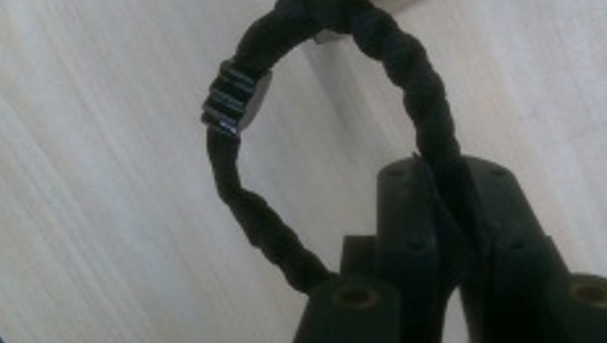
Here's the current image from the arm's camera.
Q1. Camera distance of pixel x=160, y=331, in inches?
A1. approximately 8.1 in

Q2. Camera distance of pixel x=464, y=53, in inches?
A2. approximately 6.5 in

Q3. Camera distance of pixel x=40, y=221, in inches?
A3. approximately 7.9 in

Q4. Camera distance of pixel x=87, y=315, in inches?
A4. approximately 8.2 in

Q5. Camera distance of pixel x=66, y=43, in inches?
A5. approximately 7.2 in

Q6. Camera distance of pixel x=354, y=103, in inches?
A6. approximately 6.9 in

